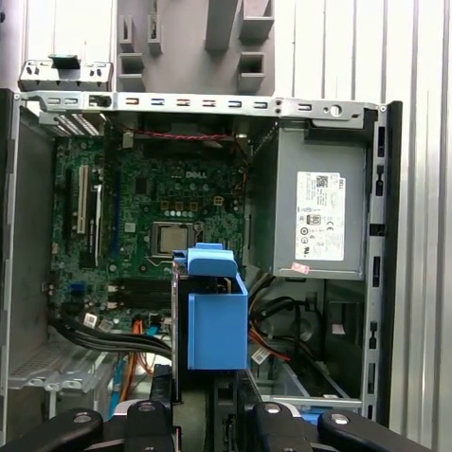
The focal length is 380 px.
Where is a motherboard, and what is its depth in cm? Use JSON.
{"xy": [133, 204], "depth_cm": 47.7}
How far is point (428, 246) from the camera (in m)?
0.48
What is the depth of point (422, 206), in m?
0.48
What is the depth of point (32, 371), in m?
0.37
